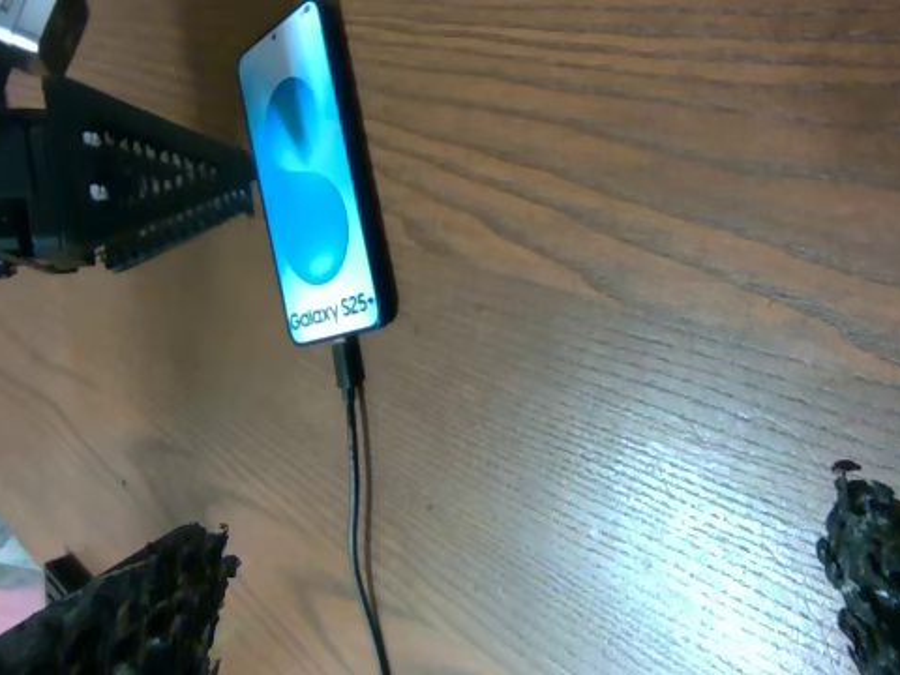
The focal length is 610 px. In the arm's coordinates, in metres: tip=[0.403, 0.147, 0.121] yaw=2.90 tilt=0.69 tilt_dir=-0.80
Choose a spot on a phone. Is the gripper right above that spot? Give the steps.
Phone: pixel (293, 68)
Going straight down, the gripper lands at: (724, 414)
Error right in the image ≈ -0.200 m
Error up in the image ≈ 0.144 m
Image right, in the arm's axes = (cos(yaw), sin(yaw)) = (cos(2.90), sin(2.90)) = (-0.971, 0.239)
Image up, in the arm's axes = (-sin(yaw), cos(yaw)) = (-0.239, -0.971)
Move = error right × image right + error up × image up = -0.200 × (-0.971, 0.239) + 0.144 × (-0.239, -0.971) = (0.160, -0.188) m
Target = tip + move = (0.403, 0.147) + (0.160, -0.188) = (0.563, -0.041) m
Distance to move = √(0.160² + (-0.188)²) = 0.247 m
Lined up (within 0.02 m)? 0.247 ≥ 0.02, so no
